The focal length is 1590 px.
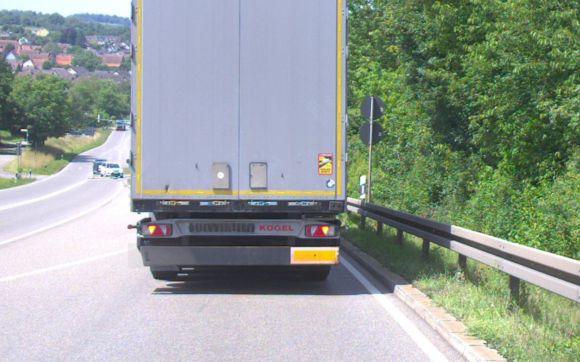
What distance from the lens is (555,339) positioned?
488 inches

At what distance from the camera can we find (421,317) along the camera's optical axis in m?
16.2

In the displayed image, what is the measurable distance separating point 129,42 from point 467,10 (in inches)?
611

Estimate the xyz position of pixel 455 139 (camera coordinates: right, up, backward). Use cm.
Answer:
(410, 103, -3942)

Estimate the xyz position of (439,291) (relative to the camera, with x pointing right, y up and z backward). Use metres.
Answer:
(1.70, -1.25, -18.04)

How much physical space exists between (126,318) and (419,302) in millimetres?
3575

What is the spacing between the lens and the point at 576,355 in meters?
11.5

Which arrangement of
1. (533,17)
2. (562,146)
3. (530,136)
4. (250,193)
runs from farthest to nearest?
(530,136) > (562,146) > (533,17) > (250,193)

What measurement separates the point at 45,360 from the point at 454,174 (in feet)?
92.0

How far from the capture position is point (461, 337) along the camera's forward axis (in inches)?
537

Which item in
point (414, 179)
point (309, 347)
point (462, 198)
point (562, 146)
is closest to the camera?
point (309, 347)

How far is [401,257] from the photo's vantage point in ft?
80.6

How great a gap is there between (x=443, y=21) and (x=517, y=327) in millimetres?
24829

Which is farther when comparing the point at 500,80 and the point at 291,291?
the point at 500,80

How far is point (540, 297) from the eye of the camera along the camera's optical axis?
1528 cm

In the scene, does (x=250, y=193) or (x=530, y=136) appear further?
(x=530, y=136)

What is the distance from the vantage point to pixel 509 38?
28.8 metres

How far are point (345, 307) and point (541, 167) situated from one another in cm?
1359

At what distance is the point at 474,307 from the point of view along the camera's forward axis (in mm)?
15592

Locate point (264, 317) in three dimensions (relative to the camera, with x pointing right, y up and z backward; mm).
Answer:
(-261, -1370, -16051)

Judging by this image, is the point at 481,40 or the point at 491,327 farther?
the point at 481,40

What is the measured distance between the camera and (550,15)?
26.4 m

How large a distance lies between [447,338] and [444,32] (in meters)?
24.4
